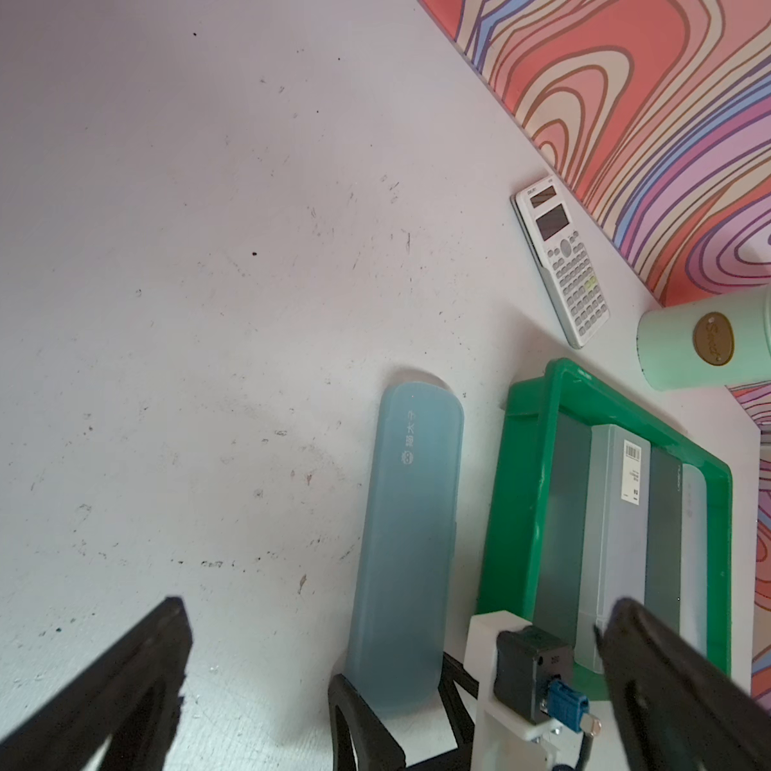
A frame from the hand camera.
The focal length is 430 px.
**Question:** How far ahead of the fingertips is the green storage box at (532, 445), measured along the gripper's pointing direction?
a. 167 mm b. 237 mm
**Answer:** b

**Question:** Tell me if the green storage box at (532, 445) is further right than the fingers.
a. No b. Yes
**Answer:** b

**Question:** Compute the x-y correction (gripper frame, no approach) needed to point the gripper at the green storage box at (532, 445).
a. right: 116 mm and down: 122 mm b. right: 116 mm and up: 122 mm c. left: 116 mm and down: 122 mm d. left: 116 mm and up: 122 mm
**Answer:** a

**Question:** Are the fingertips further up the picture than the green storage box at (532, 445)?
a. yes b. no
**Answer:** b

